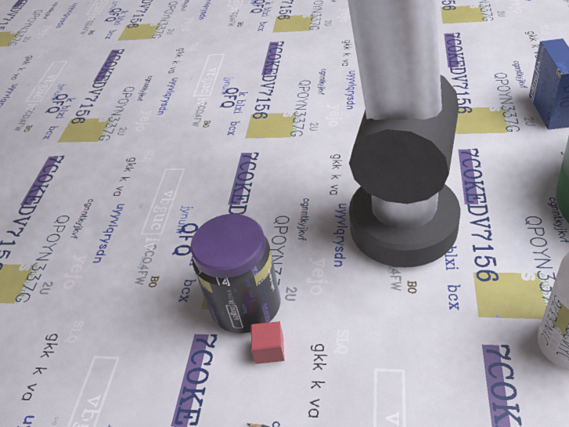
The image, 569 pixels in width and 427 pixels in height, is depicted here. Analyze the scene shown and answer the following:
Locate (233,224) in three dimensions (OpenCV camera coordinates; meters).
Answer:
(-0.046, 0.010, 0.537)

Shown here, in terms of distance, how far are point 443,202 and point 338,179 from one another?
5.55 inches

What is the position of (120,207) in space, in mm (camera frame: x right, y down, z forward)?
(-200, -8, 724)

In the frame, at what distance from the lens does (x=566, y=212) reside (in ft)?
2.031

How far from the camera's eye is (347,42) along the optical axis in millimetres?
921

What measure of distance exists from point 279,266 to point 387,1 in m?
0.301

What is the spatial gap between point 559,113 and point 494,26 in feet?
0.841

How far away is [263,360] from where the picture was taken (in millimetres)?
546

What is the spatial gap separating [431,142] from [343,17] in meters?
0.554

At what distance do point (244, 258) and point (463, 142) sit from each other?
35.9 centimetres

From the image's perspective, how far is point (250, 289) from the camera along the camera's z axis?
0.526 metres

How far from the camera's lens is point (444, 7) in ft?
3.146

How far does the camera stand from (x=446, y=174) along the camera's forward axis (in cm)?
51.0

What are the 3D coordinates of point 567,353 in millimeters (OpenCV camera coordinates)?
(237, 117, 494)

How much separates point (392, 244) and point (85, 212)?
1.242 feet

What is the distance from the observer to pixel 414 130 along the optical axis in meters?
0.490

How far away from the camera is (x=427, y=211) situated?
58.8 centimetres

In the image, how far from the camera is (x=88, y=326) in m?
0.606
